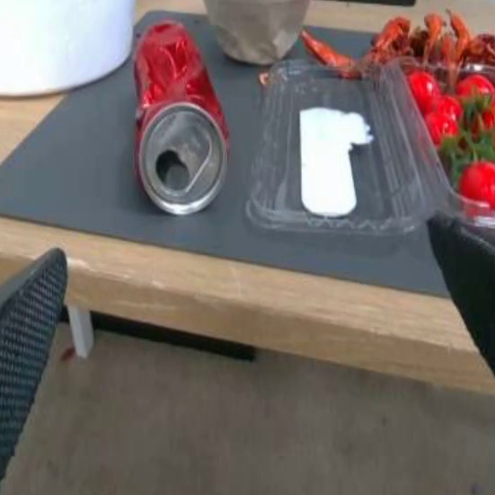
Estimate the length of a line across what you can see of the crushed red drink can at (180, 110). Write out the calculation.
Actual size ~ 13.1 cm
Endpoints: (180, 23), (182, 214)
Apparent size = sqrt((182 - 180)**2 + (214 - 23)**2) = 191 px
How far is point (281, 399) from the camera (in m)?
1.097
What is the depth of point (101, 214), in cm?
27.6
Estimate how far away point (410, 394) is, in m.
1.116
